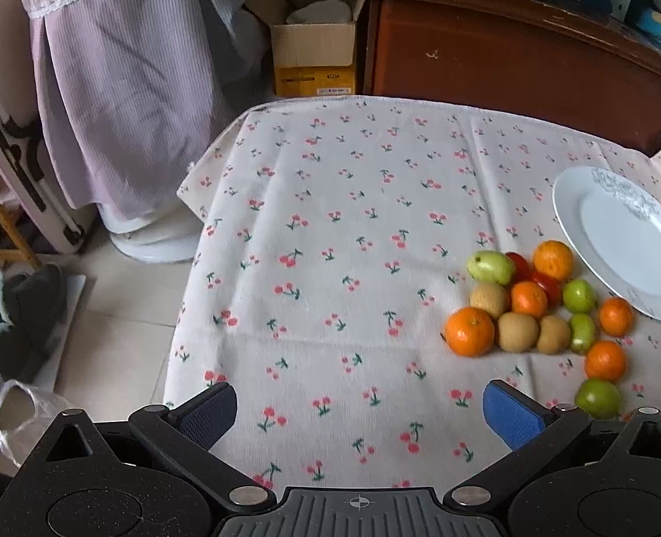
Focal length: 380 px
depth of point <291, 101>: 42.6 centimetres
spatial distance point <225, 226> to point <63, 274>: 57.4 centimetres
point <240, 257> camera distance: 28.2 centimetres
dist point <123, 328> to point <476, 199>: 60.9 centimetres
